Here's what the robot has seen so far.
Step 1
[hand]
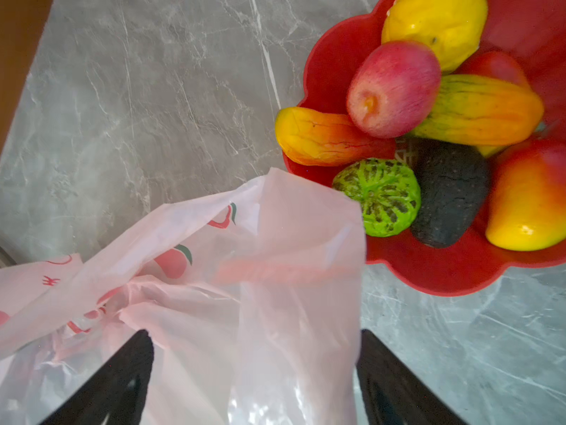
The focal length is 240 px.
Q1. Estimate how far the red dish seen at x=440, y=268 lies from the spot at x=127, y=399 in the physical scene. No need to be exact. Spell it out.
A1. Twenty-four centimetres

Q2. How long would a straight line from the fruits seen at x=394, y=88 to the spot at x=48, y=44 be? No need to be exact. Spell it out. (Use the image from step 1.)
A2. Fifty-six centimetres

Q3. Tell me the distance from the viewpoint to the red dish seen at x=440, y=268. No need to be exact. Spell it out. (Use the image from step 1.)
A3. Twenty-two centimetres

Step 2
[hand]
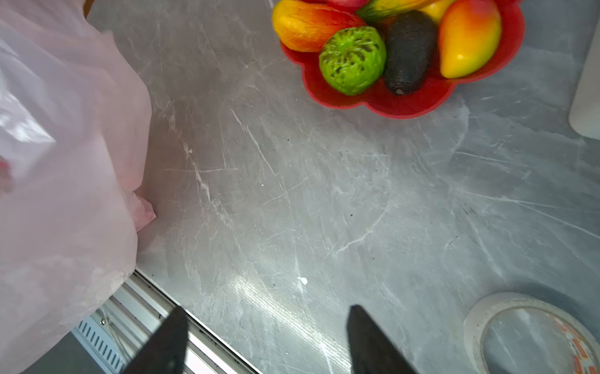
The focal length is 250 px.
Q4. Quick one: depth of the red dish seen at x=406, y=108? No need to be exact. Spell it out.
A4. Twenty-eight centimetres

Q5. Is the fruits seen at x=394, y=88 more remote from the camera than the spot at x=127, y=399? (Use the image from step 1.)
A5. Yes

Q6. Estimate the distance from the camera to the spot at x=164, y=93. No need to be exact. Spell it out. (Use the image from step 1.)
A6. Thirty-two centimetres

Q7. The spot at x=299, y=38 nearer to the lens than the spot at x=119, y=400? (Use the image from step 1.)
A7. No

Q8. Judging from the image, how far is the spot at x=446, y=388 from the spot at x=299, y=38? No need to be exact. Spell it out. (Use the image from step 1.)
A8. Thirty-nine centimetres

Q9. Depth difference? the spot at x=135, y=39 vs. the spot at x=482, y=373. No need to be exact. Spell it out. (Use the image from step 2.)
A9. Nineteen centimetres

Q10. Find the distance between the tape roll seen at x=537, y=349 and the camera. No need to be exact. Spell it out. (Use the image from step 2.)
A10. Twenty-seven centimetres

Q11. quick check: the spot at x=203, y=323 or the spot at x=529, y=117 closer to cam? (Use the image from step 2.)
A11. The spot at x=529, y=117

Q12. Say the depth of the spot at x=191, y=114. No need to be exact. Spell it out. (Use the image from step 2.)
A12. Thirty-nine centimetres

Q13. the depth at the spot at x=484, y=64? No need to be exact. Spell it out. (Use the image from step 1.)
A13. Twenty-one centimetres

